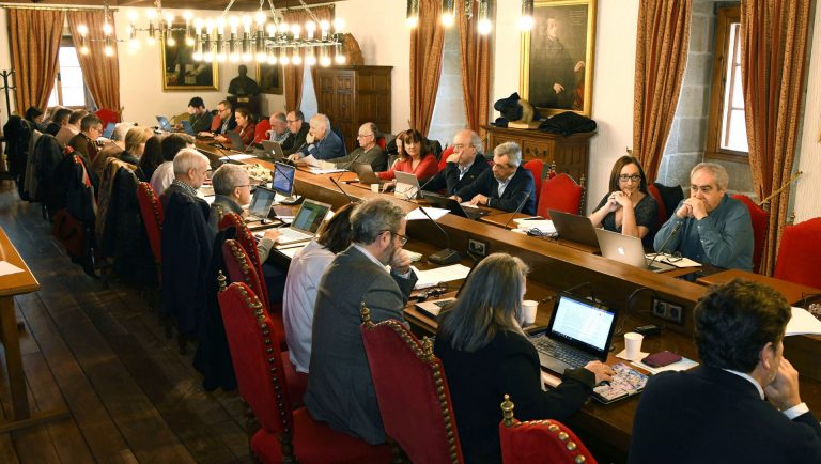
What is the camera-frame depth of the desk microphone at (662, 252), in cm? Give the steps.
Edges: (681, 219), (670, 266)
True span parallel to the image plane ≈ 24.3 cm
Span in the image = √((681 − 670)² + (266 − 219)²) = 48 px
Focal length ≈ 780 px
Distance from the camera = focal length × true span ÷ span in the image = 780 × 24.3 ÷ 48 = 394.9 cm
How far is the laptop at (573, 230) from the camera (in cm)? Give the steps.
Edges: (548, 211), (598, 249)
True span parallel to the image plane ≈ 34.2 cm
Span in the image = √((598 − 548)² + (249 − 211)²) = 63 px
Distance from the camera = focal length × true span ÷ span in the image = 780 × 34.2 ÷ 63 = 423.4 cm
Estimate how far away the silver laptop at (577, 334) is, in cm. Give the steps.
Edges: (527, 334), (614, 334)
True span parallel to the image plane ≈ 30.1 cm
Span in the image = 614 − 527 = 87 px
Distance from the camera = focal length × true span ÷ span in the image = 780 × 30.1 ÷ 87 = 269.9 cm
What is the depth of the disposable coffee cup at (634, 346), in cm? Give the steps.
Edges: (633, 332), (633, 361)
True span parallel to the image plane ≈ 9.8 cm
Span in the image = 361 − 332 = 29 px
Distance from the camera = focal length × true span ÷ span in the image = 780 × 9.8 ÷ 29 = 263.6 cm
